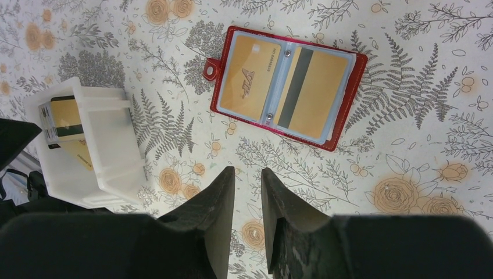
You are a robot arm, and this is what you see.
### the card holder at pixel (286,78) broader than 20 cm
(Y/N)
N.

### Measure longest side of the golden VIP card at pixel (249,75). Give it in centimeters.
~8.7 cm.

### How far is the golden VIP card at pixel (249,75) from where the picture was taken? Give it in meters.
~0.287 m.

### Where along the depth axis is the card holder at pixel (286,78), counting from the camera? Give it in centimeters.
~27.0 cm.

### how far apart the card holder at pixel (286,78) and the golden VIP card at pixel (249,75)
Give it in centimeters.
~4.5 cm.

